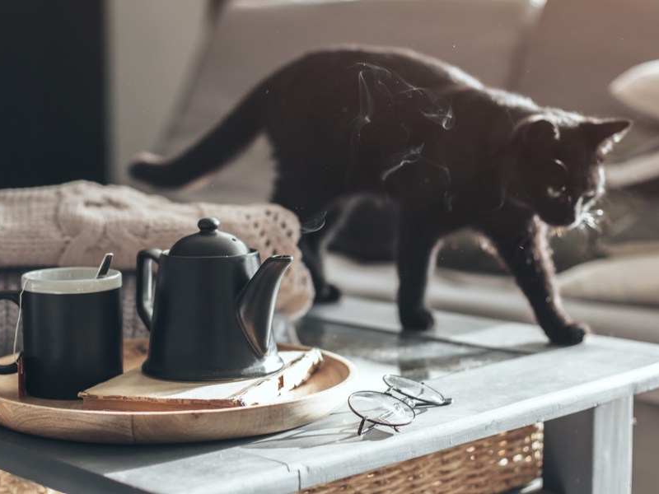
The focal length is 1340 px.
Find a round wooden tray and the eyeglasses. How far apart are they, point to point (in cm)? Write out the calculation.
Round wooden tray: at (161, 423), depth ~ 115.3 cm
Eyeglasses: at (394, 403), depth ~ 125.9 cm
Offset in the image plane ~ 20.7 cm
Depth offset = 125.9 - 115.3 = 10.6 cm
Distance = sqrt(offset in the image plane**2 + depth offset**2) = sqrt(20.7**2 + 10.6**2) = 23.3 cm
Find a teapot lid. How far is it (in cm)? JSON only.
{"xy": [209, 242], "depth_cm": 127.4}
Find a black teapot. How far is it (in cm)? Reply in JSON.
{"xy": [209, 308], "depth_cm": 126.3}
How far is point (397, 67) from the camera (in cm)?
156.3
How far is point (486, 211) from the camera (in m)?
1.551
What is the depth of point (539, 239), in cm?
157.1
